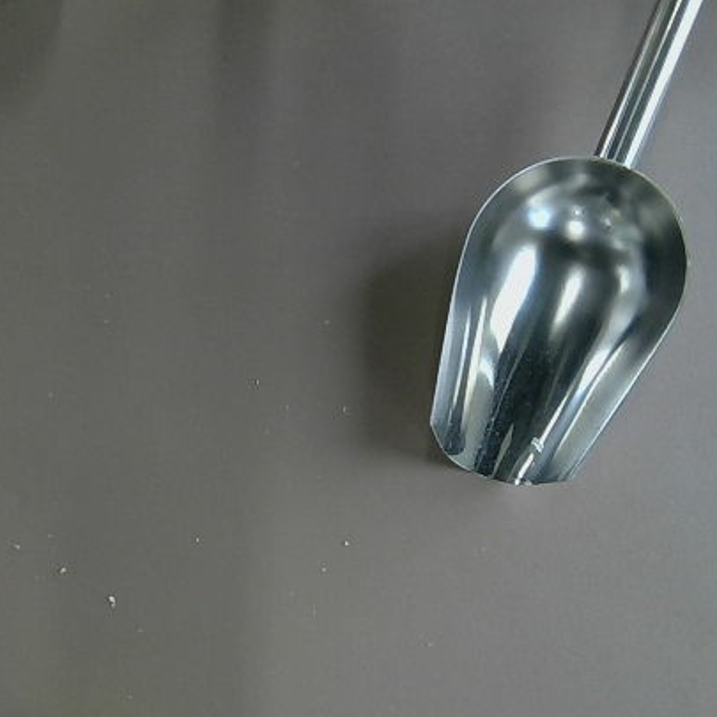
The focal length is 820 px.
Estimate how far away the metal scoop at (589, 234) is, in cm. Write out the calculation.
Physical size ≈ 8.9 cm
Edge pixels: (487, 200), (685, 266)
Size in pixels = sqrt((685 - 487)^2 + (266 - 200)^2) = 209 px
Distance from the camera = focal length * physical size / size in pixels = 820 * 8.9 / 209 = 34.9 cm
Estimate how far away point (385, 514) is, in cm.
38.8
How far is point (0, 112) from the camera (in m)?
0.39
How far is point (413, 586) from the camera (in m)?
0.39
